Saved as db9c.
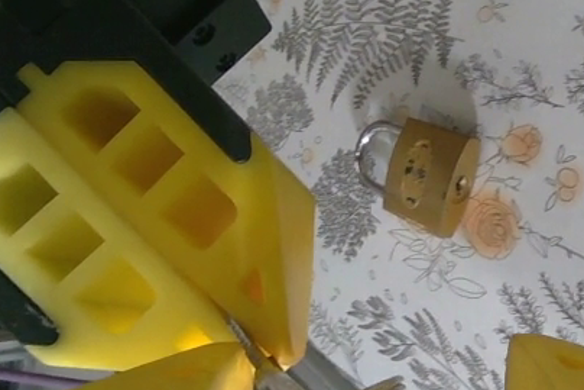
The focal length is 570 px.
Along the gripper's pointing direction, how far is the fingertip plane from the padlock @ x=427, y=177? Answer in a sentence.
For the fingertips to be even with the padlock @ x=427, y=177, the arm must advance 0.159 m.

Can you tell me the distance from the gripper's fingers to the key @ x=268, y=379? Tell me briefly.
Distance from the fingertips to the key @ x=268, y=379: 0.018 m.

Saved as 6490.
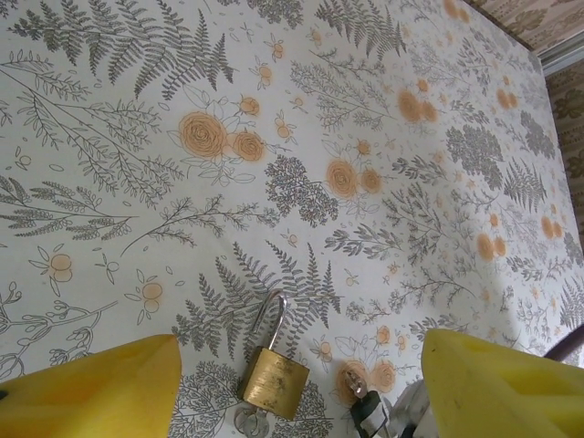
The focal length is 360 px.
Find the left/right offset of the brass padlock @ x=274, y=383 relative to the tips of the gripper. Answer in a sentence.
The lateral move that lines the hand up with the brass padlock @ x=274, y=383 is 0.018 m to the left.

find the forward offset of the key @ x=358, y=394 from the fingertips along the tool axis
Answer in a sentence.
To be level with the key @ x=358, y=394, the gripper must still advance 0.147 m.

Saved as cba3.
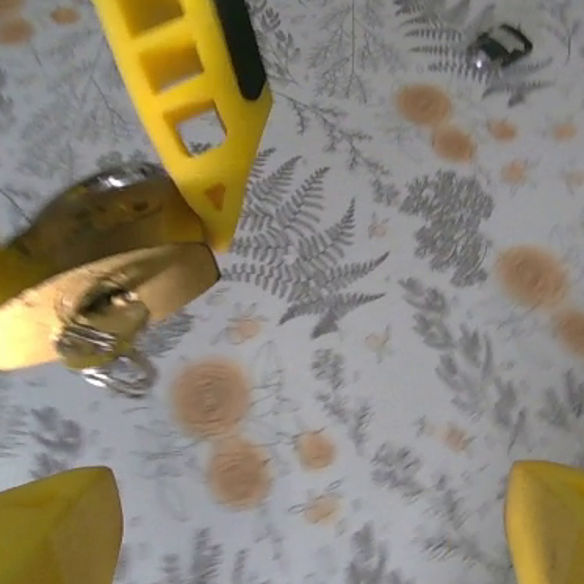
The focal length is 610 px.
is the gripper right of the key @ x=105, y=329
yes

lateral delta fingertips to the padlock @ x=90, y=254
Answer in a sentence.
The left/right displacement of the padlock @ x=90, y=254 relative to the tool tip is 0.041 m to the left.

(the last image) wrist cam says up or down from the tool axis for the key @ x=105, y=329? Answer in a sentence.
Seen from the hand camera, aiming at the key @ x=105, y=329 calls for a shift up.

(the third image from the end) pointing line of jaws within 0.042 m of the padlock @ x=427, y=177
no

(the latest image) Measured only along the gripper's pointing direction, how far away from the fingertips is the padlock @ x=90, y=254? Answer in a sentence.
Only counting the approach direction, the padlock @ x=90, y=254 is forward of the fingertip plane by 0.034 m.

